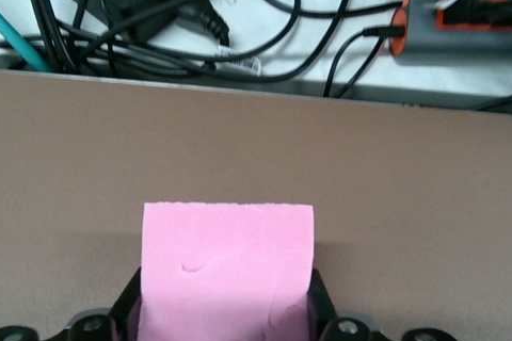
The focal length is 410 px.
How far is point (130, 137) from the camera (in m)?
0.228
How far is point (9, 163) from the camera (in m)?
0.218
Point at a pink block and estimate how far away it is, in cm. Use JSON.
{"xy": [227, 268], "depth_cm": 13.8}
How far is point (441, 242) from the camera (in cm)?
20.8
